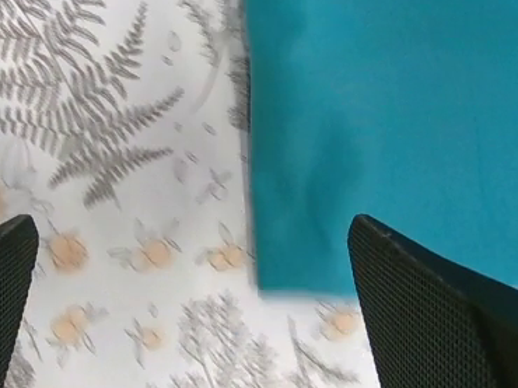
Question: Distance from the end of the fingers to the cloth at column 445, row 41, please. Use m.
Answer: 0.156

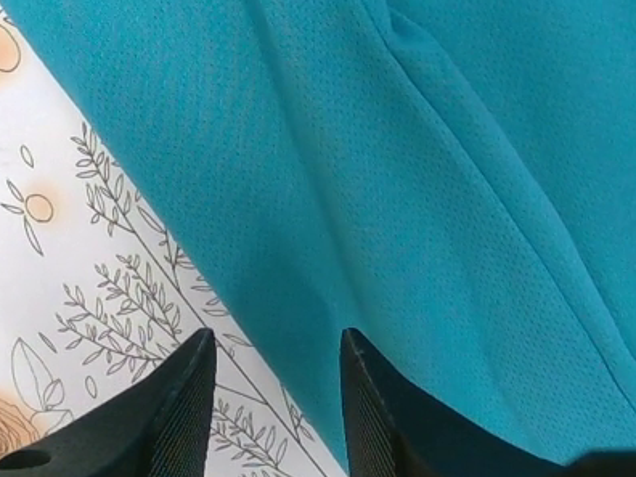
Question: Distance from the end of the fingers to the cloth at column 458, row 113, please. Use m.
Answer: 0.066

